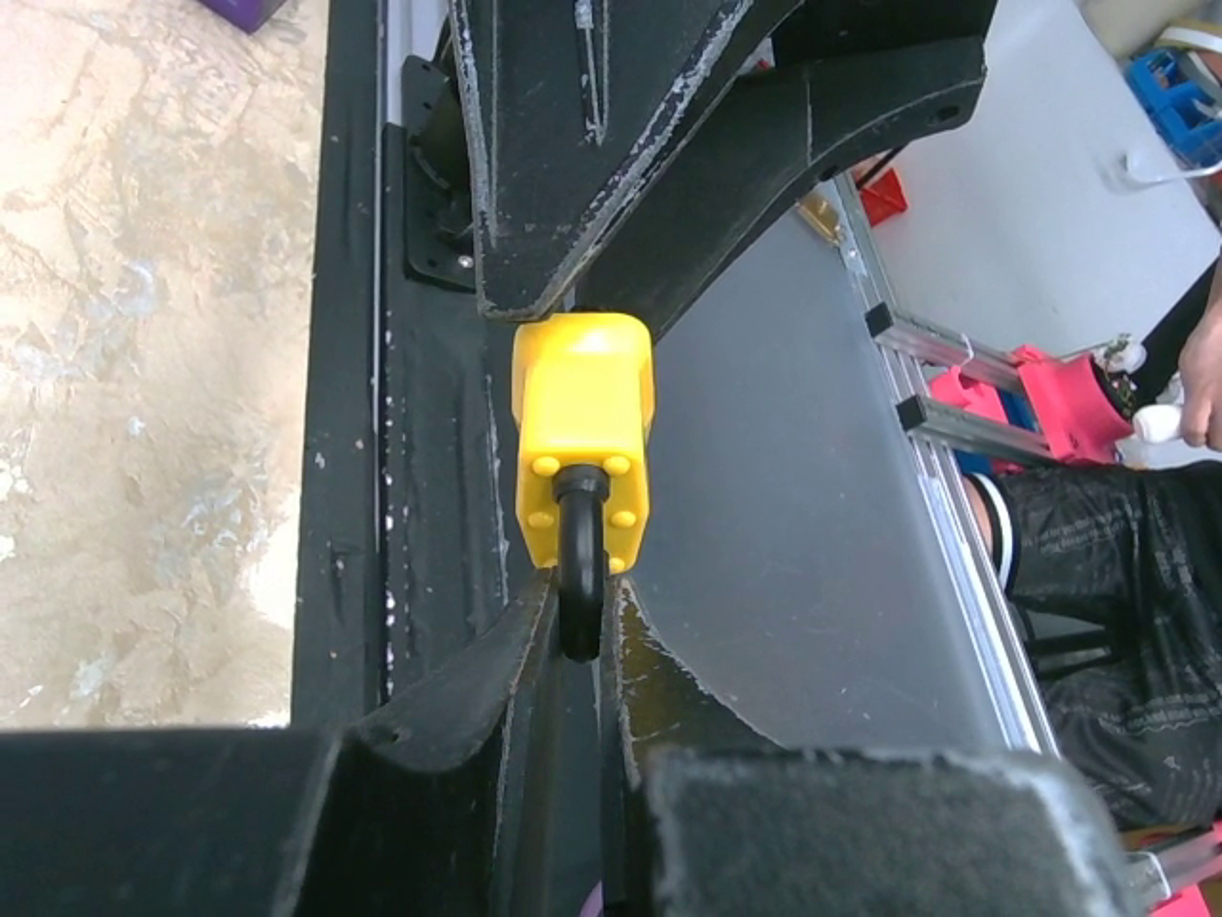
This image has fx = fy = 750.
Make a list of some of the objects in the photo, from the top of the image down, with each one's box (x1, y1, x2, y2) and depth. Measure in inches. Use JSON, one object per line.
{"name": "blue plastic basket", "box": [1125, 50, 1222, 168], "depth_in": 82.0}
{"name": "red plastic part", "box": [859, 168, 909, 225], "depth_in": 104.6}
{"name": "red plastic part", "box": [1014, 348, 1132, 464], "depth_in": 34.0}
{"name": "red plastic part", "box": [930, 367, 1008, 424], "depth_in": 31.3}
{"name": "blue plastic basket", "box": [953, 390, 1039, 474], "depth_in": 35.7}

